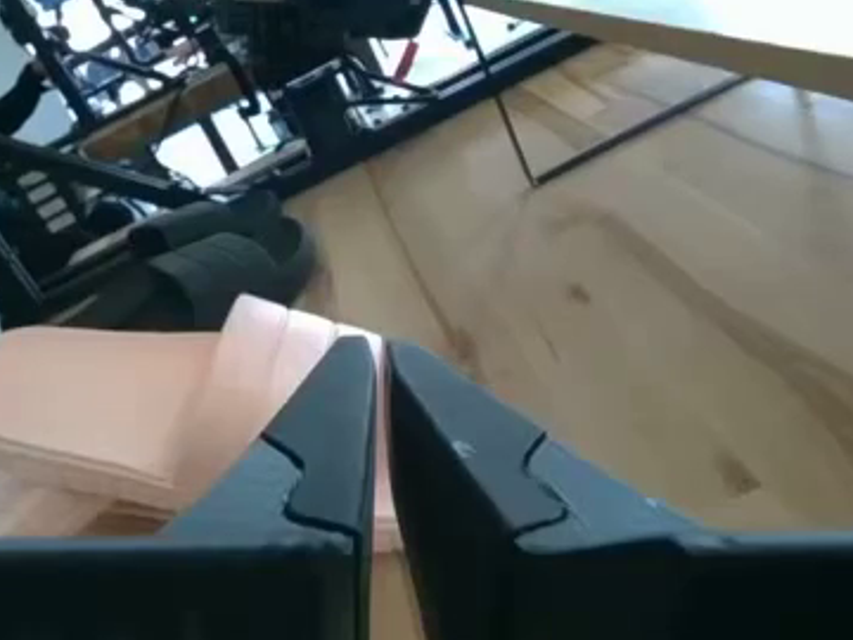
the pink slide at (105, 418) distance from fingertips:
28.1 centimetres
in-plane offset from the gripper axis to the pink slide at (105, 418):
left by 11.3 centimetres, then down by 14.6 centimetres
